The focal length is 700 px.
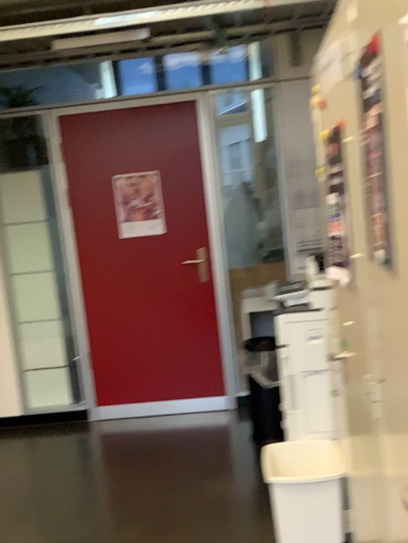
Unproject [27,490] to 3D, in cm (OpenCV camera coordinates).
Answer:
(-96, 118, 374)

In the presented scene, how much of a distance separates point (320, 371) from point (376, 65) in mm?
2071

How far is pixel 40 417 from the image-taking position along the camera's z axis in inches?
195

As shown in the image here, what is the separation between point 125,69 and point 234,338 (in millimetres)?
1929

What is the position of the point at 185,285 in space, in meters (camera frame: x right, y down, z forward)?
(-0.13, 0.10, 4.74)

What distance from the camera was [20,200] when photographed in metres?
4.88

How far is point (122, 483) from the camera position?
12.2 feet

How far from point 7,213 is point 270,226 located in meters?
1.83

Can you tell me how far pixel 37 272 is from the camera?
4921 millimetres

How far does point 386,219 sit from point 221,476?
253cm

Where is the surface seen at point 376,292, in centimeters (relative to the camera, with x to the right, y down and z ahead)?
(40, 5, 160)

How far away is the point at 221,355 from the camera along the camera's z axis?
478cm

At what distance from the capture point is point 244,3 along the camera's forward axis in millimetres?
3408

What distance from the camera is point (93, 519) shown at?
3.31 metres

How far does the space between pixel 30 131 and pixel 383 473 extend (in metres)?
3.83

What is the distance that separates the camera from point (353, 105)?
172cm

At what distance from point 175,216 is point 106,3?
155 centimetres

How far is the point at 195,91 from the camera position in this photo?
4570 mm
